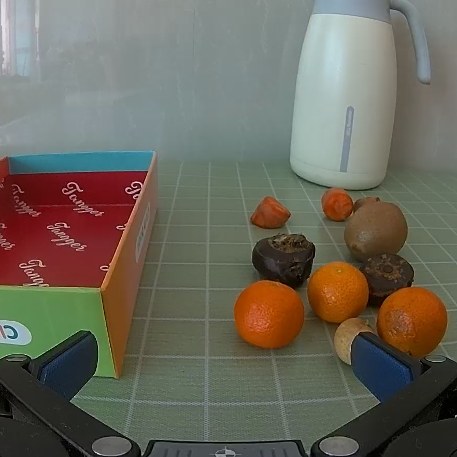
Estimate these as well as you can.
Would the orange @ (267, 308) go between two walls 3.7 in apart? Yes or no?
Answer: yes
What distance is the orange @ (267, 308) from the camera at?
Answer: 7.9 in
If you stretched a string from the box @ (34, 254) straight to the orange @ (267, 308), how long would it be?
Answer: 7.9 in
